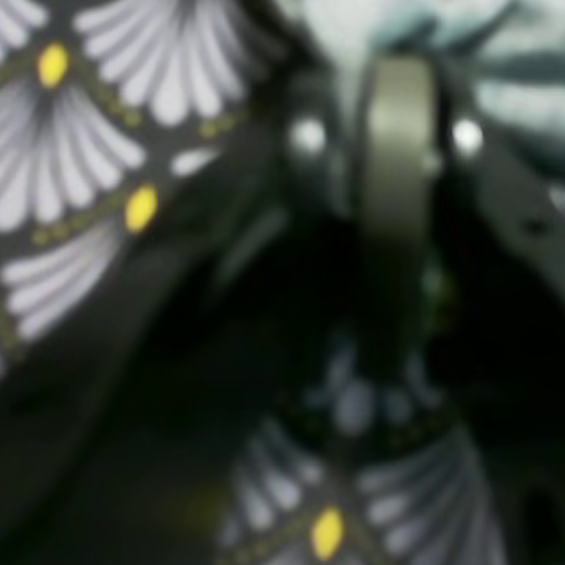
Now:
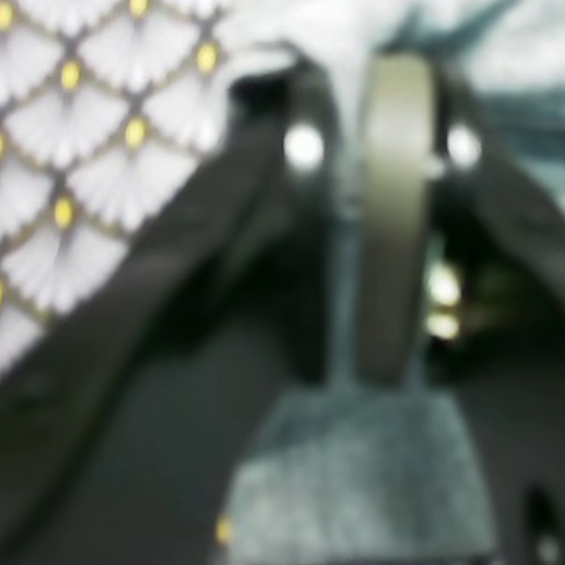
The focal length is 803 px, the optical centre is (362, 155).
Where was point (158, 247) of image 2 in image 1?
on the gripper
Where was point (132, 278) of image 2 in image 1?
on the gripper
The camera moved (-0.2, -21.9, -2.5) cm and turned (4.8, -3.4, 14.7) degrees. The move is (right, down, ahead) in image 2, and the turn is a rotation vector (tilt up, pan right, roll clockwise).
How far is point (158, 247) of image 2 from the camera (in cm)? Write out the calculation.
Same point in image 1: it moves with the camera, so can't triangulate
Estimated depth ≈ 8.3 cm
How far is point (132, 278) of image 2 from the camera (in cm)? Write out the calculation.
Same point in image 1: it moves with the camera, so can't triangulate
Estimated depth ≈ 7.8 cm
